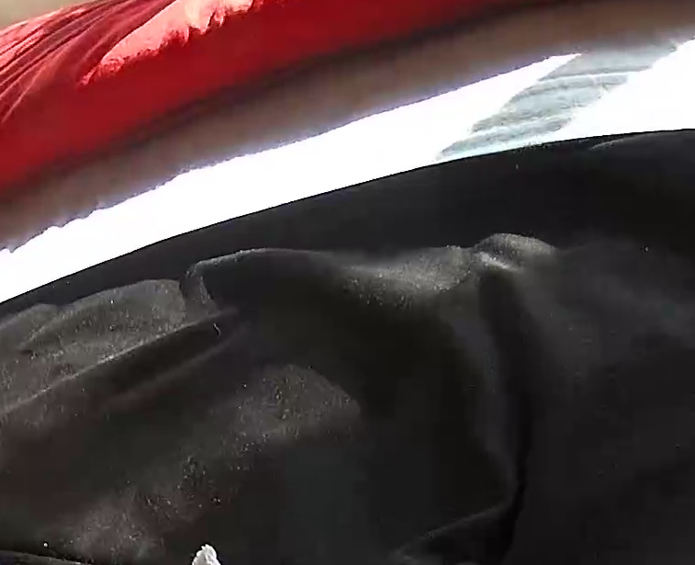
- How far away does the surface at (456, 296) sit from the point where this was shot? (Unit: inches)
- The z-distance from the camera to the surface at (456, 296) is 10.9 inches.
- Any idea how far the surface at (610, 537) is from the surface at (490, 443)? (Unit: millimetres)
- The surface at (610, 537) and the surface at (490, 443) are 57 millimetres apart.
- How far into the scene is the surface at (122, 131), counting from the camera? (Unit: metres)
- The depth of the surface at (122, 131) is 0.590 metres.
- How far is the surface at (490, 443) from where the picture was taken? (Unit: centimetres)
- The z-distance from the camera to the surface at (490, 443) is 22.3 centimetres.
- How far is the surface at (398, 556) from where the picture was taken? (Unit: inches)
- The distance from the camera to the surface at (398, 556) is 7.6 inches.
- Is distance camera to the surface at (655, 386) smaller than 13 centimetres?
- no
